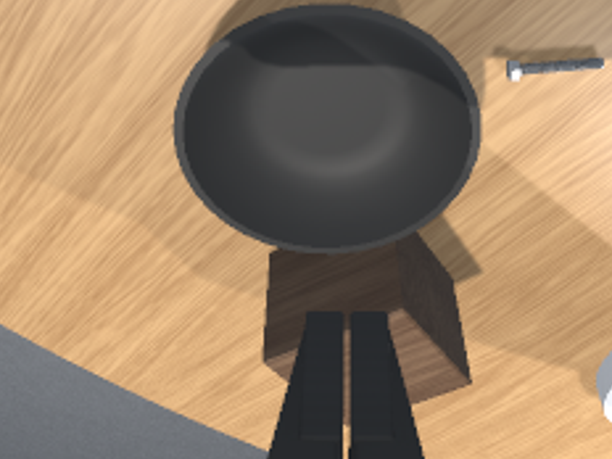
estimated 3D distance, the cube at <373, 286> to the bolt at <552, 67>	9 cm
Euclidean distance the spot at pixel <14, 175> to the bowl at <328, 127>	12 cm
the bolt at <552, 67> depth value	20 cm
distance between the spot at pixel <217, 185> and the spot at pixel <17, 449>	237 cm
depth to the spot at pixel <262, 180>	23 cm
the spot at pixel <336, 397> to the spot at pixel <373, 125> dist	13 cm
